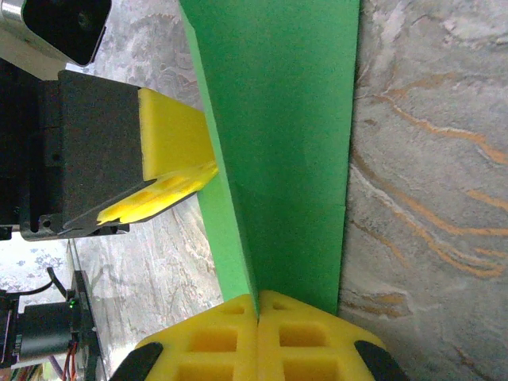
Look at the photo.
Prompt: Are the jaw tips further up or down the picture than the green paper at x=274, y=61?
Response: down

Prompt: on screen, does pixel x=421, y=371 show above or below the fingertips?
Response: below

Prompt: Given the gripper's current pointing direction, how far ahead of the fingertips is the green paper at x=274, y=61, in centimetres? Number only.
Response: 4.2

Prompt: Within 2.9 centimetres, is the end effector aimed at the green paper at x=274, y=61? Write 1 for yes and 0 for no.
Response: 0

